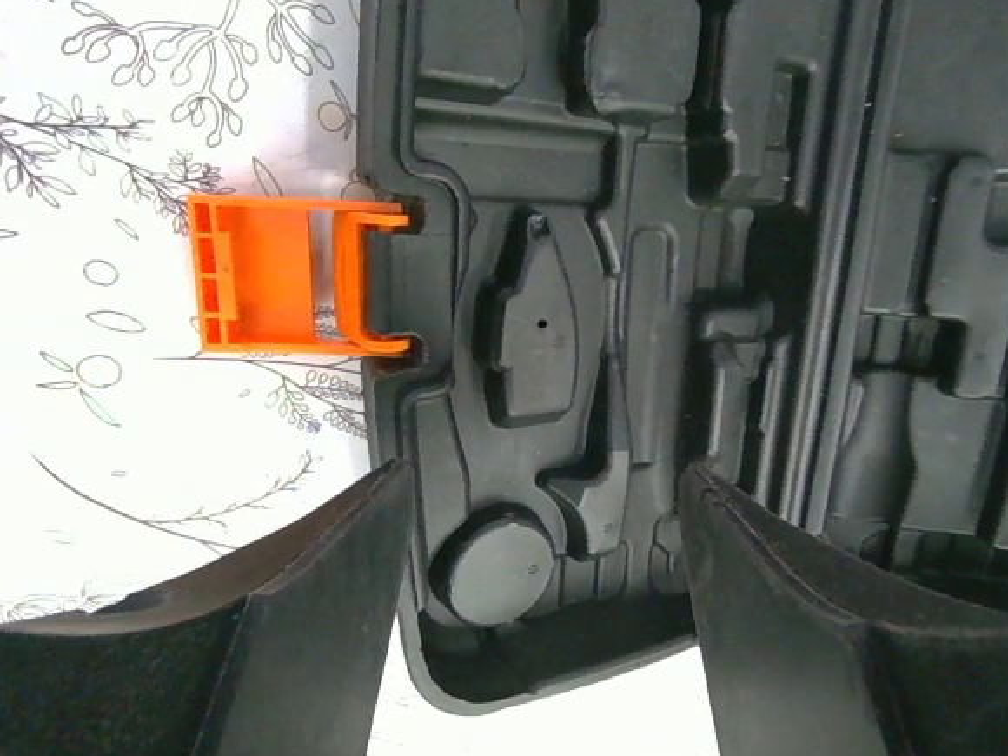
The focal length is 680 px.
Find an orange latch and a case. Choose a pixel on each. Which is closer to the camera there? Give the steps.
Orange latch: pixel (278, 299), depth ≈ 16.0 cm
Case: pixel (572, 315), depth ≈ 19.2 cm
Comparison: 16.0 < 19.2
Closer: orange latch
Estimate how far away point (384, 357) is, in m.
0.16
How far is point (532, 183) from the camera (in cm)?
17.5
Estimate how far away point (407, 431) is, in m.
0.16
